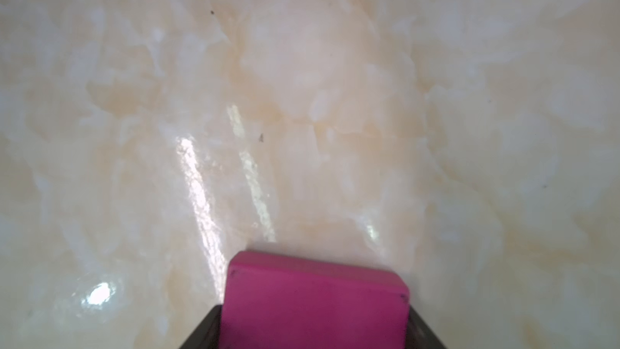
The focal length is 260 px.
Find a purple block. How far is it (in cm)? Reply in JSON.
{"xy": [306, 313], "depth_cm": 8.3}
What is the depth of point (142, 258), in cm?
10.1
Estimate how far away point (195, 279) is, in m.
0.100
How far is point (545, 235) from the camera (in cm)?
9.7
